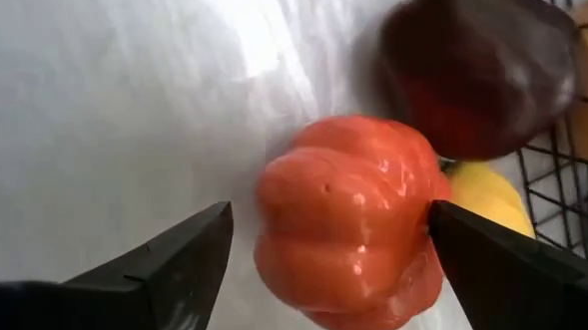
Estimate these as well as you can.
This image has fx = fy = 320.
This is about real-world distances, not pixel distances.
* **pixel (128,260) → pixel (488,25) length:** 124 millimetres
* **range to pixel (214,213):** 96 millimetres
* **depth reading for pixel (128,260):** 68 millimetres
